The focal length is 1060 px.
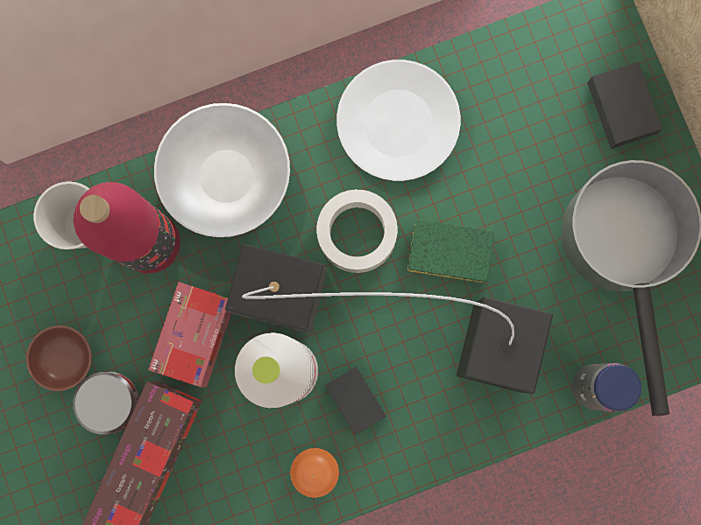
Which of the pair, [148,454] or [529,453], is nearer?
[148,454]

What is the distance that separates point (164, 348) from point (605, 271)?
0.618m

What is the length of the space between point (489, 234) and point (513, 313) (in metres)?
0.161

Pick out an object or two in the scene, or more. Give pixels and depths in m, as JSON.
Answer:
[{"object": "jar", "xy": [606, 387], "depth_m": 1.321}, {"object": "bottle", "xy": [125, 228], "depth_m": 1.238}, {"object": "plate", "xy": [398, 120], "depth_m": 1.507}, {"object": "can", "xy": [104, 402], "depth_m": 1.439}]

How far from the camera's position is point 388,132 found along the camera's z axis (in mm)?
1505

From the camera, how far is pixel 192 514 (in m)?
1.456

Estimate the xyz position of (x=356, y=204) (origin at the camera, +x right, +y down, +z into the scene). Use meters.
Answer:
(0.008, -0.081, 1.470)

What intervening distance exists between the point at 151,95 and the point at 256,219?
86.9cm

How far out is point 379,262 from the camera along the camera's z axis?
1.449 meters

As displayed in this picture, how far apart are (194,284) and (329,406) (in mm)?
255

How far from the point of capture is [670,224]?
1.485m

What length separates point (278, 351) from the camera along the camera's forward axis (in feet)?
3.965

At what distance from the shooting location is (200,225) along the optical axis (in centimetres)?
146.8

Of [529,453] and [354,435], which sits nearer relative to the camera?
[354,435]

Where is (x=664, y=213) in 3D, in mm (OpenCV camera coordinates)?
(442, -70, 1487)

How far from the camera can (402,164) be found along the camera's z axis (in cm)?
149.4

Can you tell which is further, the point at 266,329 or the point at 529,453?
the point at 529,453

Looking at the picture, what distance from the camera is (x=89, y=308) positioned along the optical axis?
1.489 metres
